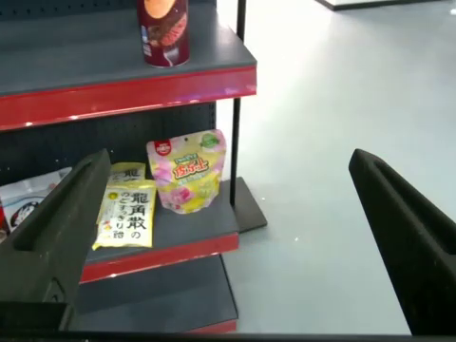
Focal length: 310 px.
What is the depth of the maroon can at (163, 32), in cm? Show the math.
True size: about 6.1 cm
Opposite edges: (141, 33), (188, 32)
Size in the image = sqrt((188 - 141)^2 + (33 - 32)^2) = 47 px
Distance from the camera = focal length * true size / size in the image = 310 * 6.1 / 47 = 40.2 cm
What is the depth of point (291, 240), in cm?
140.9
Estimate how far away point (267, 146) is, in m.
1.869
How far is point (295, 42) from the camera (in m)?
2.843
